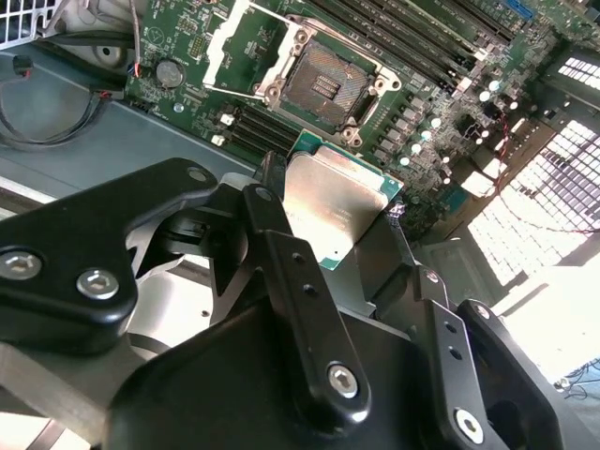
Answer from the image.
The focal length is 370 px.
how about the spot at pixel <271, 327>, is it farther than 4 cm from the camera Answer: Yes
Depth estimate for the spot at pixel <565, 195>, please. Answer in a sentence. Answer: The distance between the camera and the spot at pixel <565, 195> comes out to 25.3 cm.
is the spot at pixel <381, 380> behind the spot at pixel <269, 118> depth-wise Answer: No
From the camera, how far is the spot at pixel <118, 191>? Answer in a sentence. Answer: From the lens, the spot at pixel <118, 191> is about 8.4 cm away.
